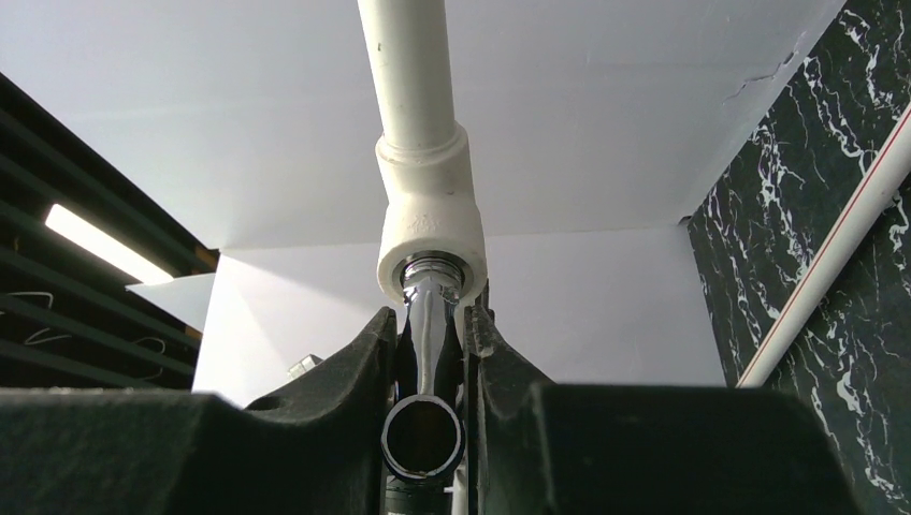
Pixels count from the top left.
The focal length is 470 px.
- how far ahead of the gripper tips is the white pipe at (890, 166) along its axis
No need to be exact. Tell me briefly.
- 22 centimeters along the approach axis.
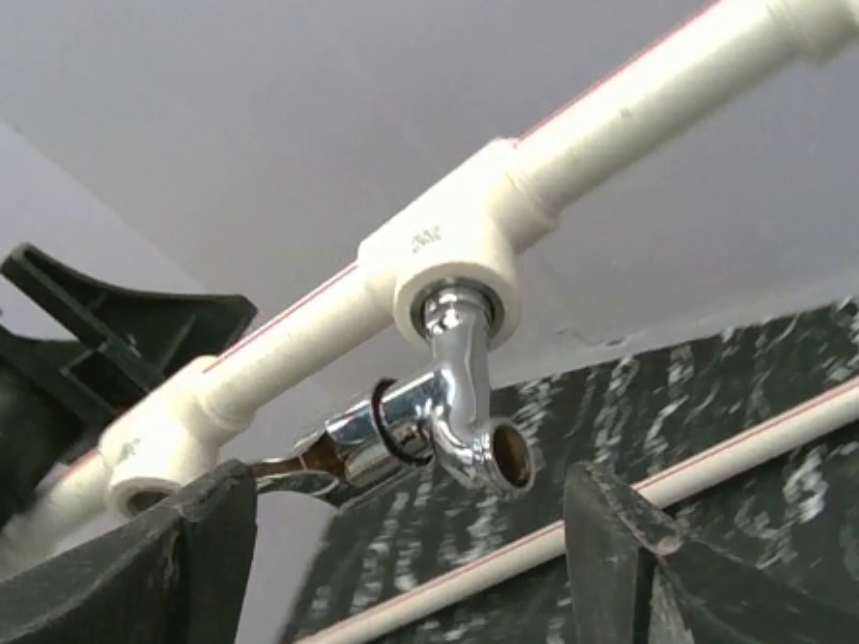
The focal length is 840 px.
- how far ahead of the gripper tips is the faucet along its axis
No need to be exact. Tell me briefly.
- 5 centimeters along the approach axis.
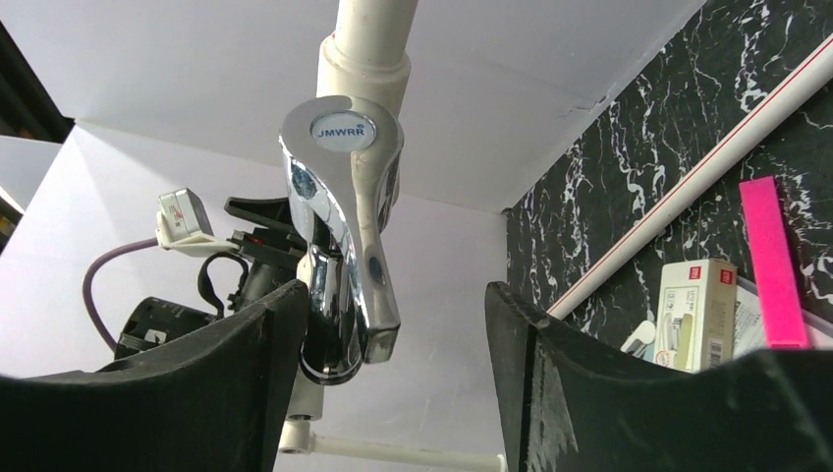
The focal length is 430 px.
- how far ahead of the gripper tips is the white pipe rail at (810, 74) along its axis
No need to be exact. Tell me briefly.
- 24 centimeters along the approach axis.
